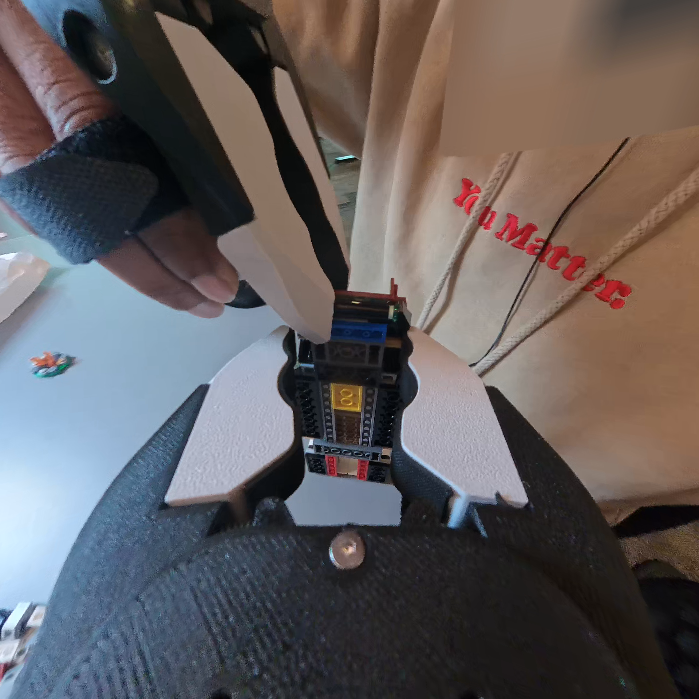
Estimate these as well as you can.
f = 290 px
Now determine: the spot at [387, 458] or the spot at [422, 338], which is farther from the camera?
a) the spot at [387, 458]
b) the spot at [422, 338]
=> a)
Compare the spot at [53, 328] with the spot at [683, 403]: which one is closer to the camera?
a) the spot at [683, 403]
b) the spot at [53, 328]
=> a)
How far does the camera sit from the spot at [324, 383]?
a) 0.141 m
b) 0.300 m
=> a)
